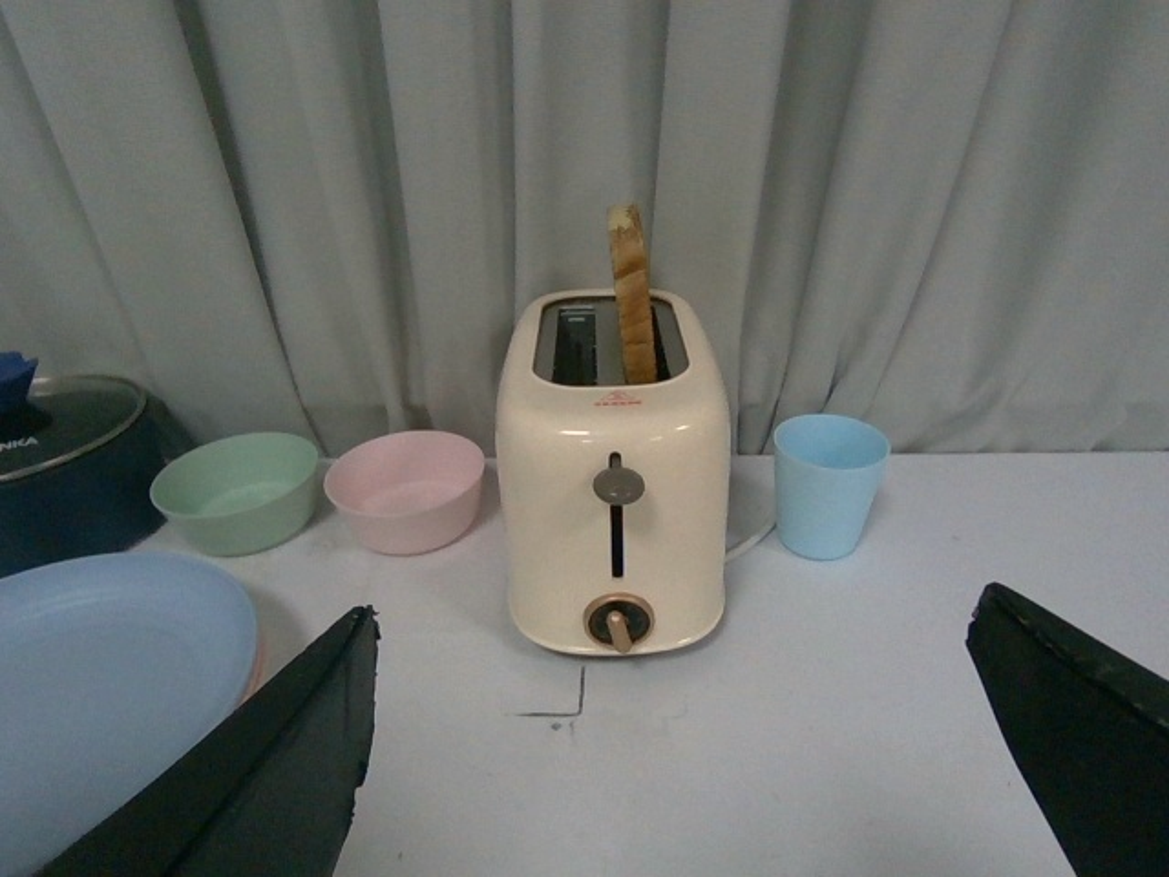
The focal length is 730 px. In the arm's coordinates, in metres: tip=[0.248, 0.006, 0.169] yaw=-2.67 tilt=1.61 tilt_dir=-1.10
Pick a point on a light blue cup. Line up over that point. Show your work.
Light blue cup: at (810, 483)
Spot straight below the gripper: below the image
Gap right in the image: about 0.131 m
Gap up in the image: about 0.333 m
Image right, in the arm's axes = (cos(yaw), sin(yaw)) = (cos(-2.67), sin(-2.67)) = (-0.891, -0.454)
Image up, in the arm's axes = (-sin(yaw), cos(yaw)) = (0.454, -0.891)
Move = gap right * image right + gap up * image up = 0.131 * (-0.891, -0.454) + 0.333 * (0.454, -0.891) = (0.034, -0.356) m
Goal = tip + move = (0.248, 0.006) + (0.034, -0.356) = (0.282, -0.350) m
Length of the move = sqrt(0.034^2 + (-0.356)^2) = 0.358 m
Lined up before moving (within 0.02 m)? 0.358 >= 0.02, so no
